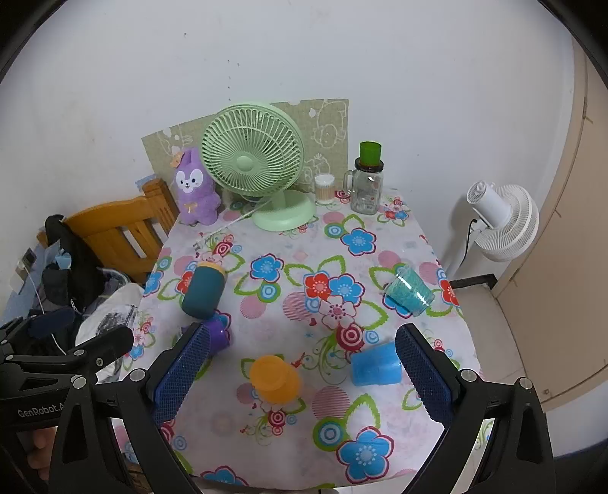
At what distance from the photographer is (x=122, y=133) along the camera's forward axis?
480 mm

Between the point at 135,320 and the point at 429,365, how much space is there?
58.0 cm

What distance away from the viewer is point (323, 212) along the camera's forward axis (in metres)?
0.628

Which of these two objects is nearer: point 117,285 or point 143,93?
point 143,93

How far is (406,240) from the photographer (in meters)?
0.533

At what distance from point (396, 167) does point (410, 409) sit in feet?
2.151

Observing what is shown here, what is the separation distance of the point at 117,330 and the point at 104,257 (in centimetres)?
104.5

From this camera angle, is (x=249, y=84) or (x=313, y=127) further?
(x=313, y=127)

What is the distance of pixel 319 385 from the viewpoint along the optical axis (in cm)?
33.6

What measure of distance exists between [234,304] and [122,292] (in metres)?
0.553

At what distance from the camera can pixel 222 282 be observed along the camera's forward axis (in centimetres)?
46.6

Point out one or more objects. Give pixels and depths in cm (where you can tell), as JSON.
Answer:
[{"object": "blue plastic cup", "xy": [376, 365], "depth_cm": 29.3}, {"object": "clear turquoise textured cup", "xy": [410, 290]}]

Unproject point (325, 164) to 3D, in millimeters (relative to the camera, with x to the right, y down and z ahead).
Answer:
(70, -280, 646)

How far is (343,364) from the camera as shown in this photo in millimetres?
356

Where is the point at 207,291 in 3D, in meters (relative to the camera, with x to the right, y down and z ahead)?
(-0.183, 0.061, 0.425)

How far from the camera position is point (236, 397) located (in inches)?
12.91

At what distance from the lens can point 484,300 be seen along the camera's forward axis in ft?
3.778
